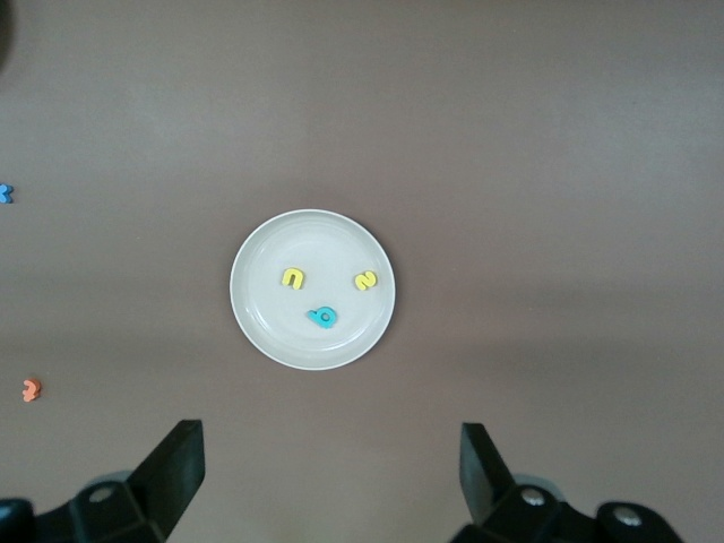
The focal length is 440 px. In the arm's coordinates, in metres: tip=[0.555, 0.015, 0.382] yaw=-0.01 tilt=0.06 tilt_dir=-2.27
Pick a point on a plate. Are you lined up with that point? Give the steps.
Plate: at (312, 279)
Spot straight below the gripper: (365, 271)
Gap right in the image: about -0.066 m
Gap up in the image: about -0.011 m
Image right, in the arm's axes = (cos(yaw), sin(yaw)) = (cos(-0.01), sin(-0.01)) = (1.000, -0.010)
Image up, in the arm's axes = (-sin(yaw), cos(yaw)) = (0.010, 1.000)
Move = gap right * image right + gap up * image up = -0.066 * (1.000, -0.010) + (-0.011) * (0.010, 1.000) = (-0.066, -0.010) m
Goal = tip + move = (0.555, 0.015) + (-0.066, -0.010) = (0.489, 0.005) m
Distance to move = sqrt((-0.066)^2 + (-0.010)^2) = 0.067 m
Lined up (within 0.02 m)? 0.067 >= 0.02, so no
